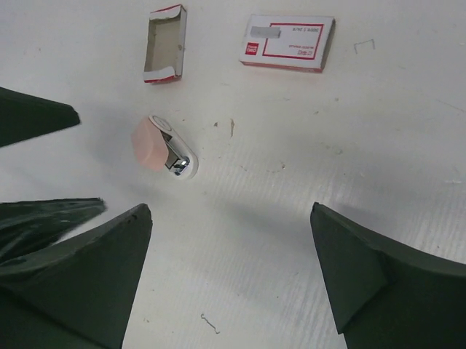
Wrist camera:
Which direction and how far sideways to align the fingertips with the stapler? Maybe 5.8 cm left.
how much do we shift the wrist sideways to center the fingers on the box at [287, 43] Probably 4.2 cm right.
camera to the stapler distance pls Around 24.1 cm.
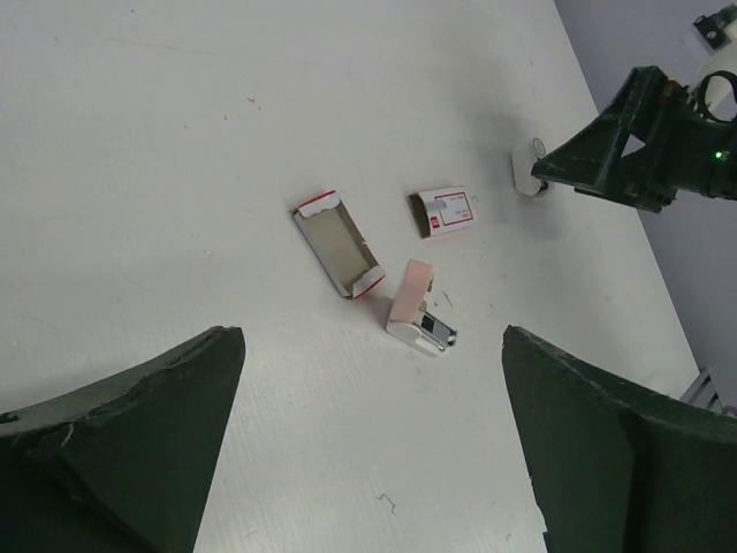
Which direction and how far sideways to align the fingertips with the open tray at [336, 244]? Maybe 2.5 cm left.
how much do we shift the wrist sideways to center the fingers on the stapler Probably 2.8 cm right.
camera to the open tray distance pls Around 32.6 cm.
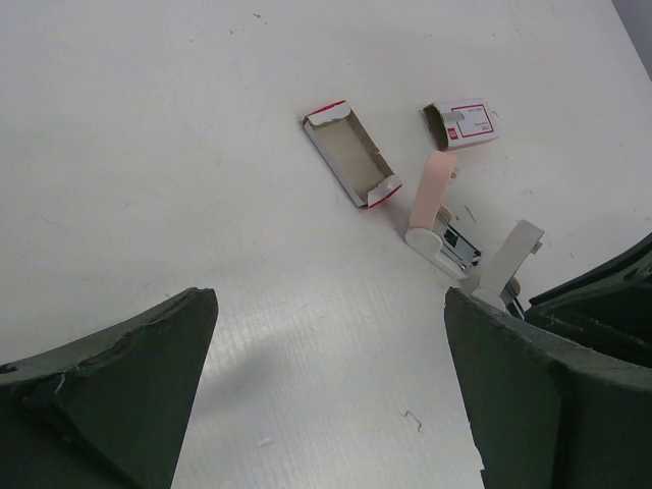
Which direction and how far sideways to align the fingertips with the loose bent staple at [412, 418]? Maybe 5.3 cm right.
how much do we shift the wrist sideways to center the fingers on the stapler at [435, 195] Probably 6.2 cm right.
camera to the stapler at [435, 195] distance pls Around 23.2 cm.
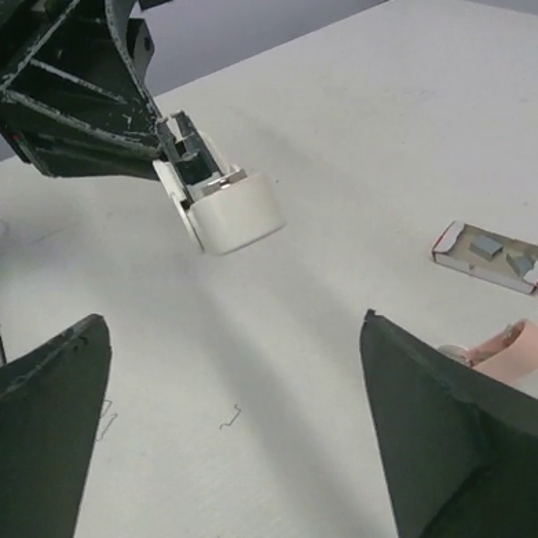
Which direction and how far sideways to align the fingertips with the stapler at [229, 212]? Maybe 0.3 cm left.
camera to the bent loose staple at [238, 414] distance pls Around 32.3 cm.
